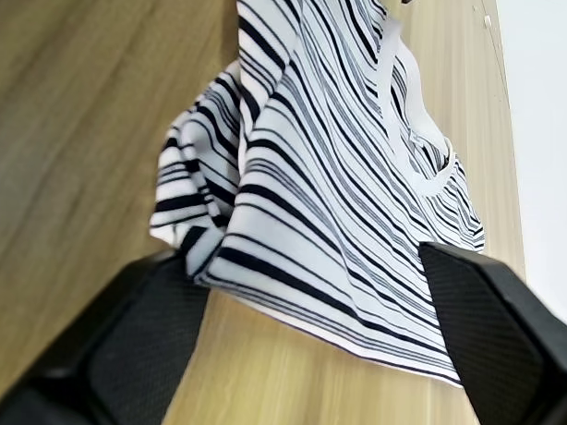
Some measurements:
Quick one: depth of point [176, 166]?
About 10.7 cm.
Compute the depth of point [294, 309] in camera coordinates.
About 11.5 cm.
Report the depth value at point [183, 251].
About 8.0 cm.
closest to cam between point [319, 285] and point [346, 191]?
Point [319, 285].
